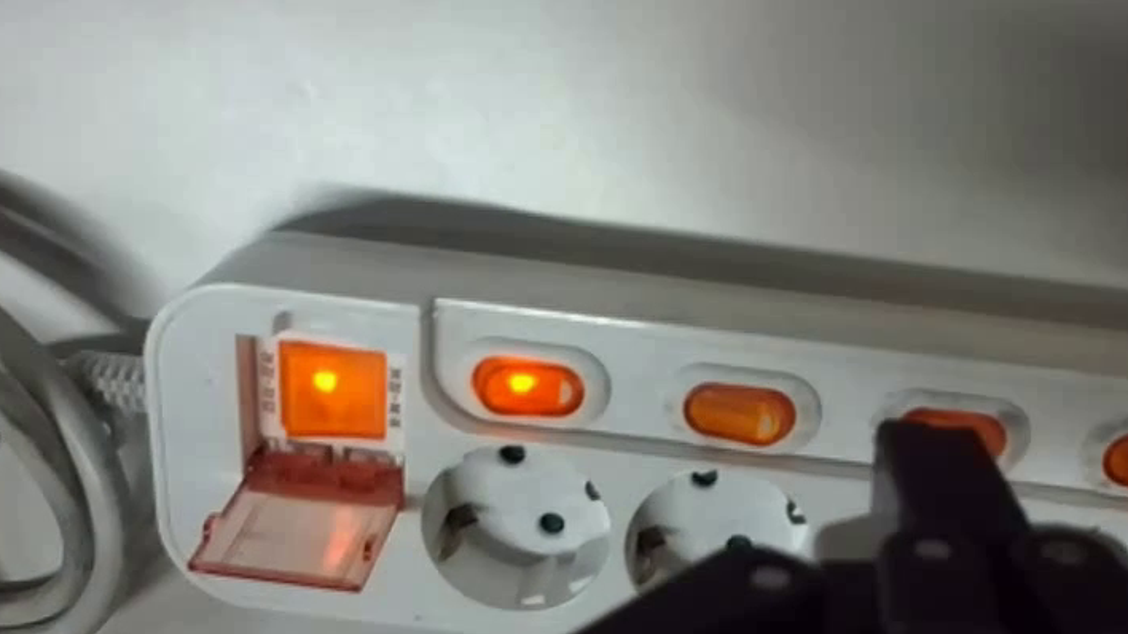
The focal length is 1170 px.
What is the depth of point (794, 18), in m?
0.237
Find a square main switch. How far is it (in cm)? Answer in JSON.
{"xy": [332, 387], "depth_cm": 23.5}
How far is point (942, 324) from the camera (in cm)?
24.5
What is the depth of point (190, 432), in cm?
23.4
